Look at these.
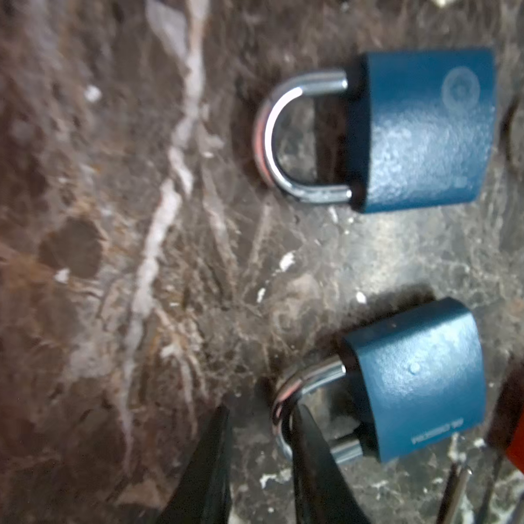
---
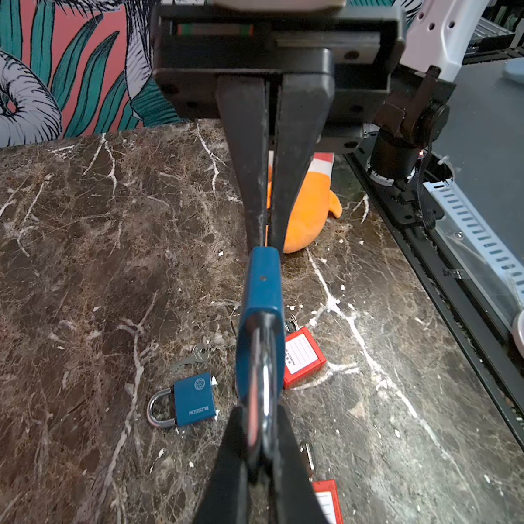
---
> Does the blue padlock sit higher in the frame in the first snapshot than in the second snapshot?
yes
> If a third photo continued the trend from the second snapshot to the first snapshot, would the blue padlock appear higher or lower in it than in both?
higher
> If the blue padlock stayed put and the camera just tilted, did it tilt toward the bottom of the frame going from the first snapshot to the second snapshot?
no
